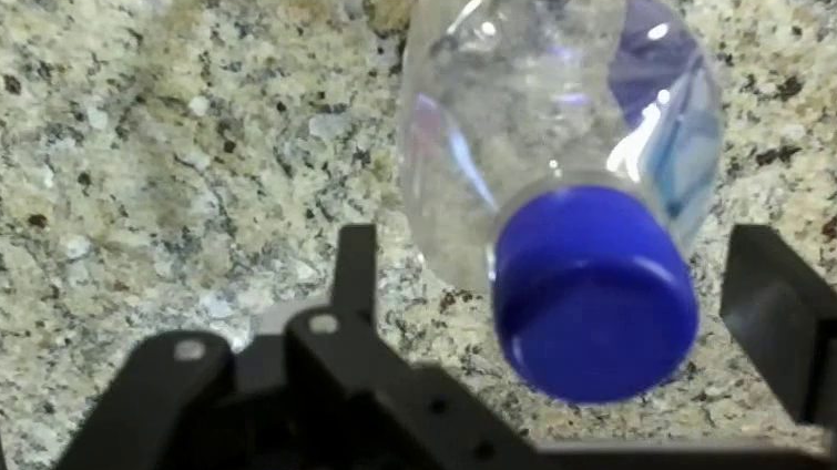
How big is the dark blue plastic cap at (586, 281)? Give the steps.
Actual size: about 3.3 cm
Edges: (559, 190), (622, 399)
Size in the image = sqrt((622 - 559)^2 + (399 - 190)^2) = 218 px
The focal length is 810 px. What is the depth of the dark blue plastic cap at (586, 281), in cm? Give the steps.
Distance from the camera = focal length * actual size / size in the image = 810 * 3.3 / 218 = 12.3 cm
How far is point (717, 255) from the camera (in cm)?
32.3
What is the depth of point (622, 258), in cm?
11.4
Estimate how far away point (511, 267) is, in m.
0.121
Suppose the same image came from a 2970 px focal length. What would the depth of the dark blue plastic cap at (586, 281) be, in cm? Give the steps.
Distance from the camera = focal length * actual size / size in the image = 2970 * 3.3 / 218 = 45.0 cm
